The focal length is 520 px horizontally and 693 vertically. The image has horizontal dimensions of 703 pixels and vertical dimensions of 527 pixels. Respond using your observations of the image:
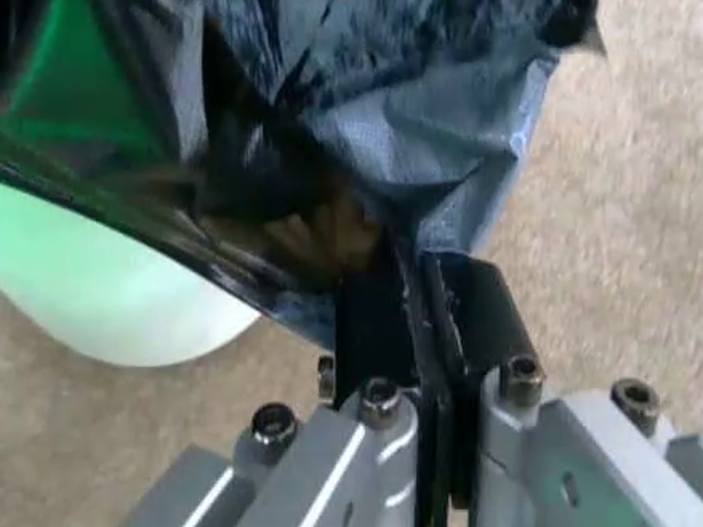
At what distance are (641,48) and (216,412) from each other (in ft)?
1.325

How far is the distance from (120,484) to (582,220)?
33.0 cm

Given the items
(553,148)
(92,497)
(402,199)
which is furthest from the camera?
(553,148)

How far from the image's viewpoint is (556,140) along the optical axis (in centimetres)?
39.5

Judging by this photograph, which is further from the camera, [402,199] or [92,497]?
[92,497]

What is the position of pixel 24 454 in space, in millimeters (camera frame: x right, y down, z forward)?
(-184, 80, 289)

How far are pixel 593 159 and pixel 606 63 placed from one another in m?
0.076

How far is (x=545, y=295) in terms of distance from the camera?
0.354 metres

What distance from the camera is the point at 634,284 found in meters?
0.365

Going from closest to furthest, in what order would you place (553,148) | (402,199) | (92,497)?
(402,199) < (92,497) < (553,148)

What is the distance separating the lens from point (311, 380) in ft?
1.048

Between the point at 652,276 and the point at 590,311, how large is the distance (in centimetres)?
5.6

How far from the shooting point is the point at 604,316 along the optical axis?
355 mm

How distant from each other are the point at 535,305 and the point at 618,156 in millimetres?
125

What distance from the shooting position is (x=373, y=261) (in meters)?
0.123

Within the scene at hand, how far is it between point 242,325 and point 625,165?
0.982ft

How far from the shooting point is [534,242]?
0.366m

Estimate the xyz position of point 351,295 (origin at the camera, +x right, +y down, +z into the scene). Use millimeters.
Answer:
(0, 5, 115)

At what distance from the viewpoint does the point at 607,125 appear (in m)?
0.405

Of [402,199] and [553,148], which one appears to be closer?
[402,199]

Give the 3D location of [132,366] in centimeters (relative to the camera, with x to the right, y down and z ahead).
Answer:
(-13.2, 4.6, 31.0)

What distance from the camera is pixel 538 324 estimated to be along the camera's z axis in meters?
0.347
